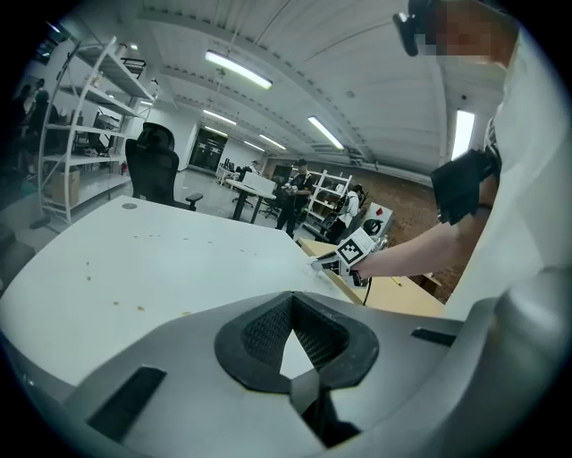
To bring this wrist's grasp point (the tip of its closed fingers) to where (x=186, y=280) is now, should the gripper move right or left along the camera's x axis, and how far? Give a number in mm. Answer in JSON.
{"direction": "left", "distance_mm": 213}

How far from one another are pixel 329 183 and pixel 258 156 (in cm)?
310.4

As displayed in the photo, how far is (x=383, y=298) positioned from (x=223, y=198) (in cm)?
427.2

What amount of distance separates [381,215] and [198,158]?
22.851ft

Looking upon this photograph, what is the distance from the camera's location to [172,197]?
2.561ft

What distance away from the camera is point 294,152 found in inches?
188.88

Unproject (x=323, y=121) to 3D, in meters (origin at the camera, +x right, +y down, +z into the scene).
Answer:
(0.819, -2.495, 2.671)

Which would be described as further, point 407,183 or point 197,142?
point 197,142

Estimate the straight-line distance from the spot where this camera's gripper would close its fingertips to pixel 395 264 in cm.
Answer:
30.7

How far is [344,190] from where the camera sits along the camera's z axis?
343.0 centimetres

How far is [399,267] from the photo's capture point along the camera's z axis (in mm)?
270

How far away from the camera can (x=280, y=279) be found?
35.8cm

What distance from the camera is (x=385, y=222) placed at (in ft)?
8.193

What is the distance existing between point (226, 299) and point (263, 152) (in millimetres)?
5919

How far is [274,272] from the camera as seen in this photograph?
1.245ft

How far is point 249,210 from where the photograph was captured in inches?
144.38

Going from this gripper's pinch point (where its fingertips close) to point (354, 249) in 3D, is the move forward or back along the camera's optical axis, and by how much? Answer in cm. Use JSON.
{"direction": "forward", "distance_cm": 21.4}

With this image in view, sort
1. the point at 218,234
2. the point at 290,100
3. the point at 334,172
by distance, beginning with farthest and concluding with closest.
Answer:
the point at 334,172 > the point at 290,100 > the point at 218,234

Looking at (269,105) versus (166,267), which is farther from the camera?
(269,105)

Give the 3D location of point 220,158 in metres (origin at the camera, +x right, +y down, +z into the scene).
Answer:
(-2.941, -2.895, 5.050)

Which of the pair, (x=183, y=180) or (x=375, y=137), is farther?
(x=183, y=180)

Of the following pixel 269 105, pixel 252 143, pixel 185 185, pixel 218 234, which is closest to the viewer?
pixel 218 234

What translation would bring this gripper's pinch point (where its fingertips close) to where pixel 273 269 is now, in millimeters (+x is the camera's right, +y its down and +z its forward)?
(-54, 75, 279)

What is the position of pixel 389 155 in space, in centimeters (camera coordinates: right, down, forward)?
(249.3, -178.5, 269.0)

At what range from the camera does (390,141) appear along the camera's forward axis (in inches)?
87.04

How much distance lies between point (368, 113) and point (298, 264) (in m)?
2.919

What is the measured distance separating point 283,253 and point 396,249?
36.9 cm
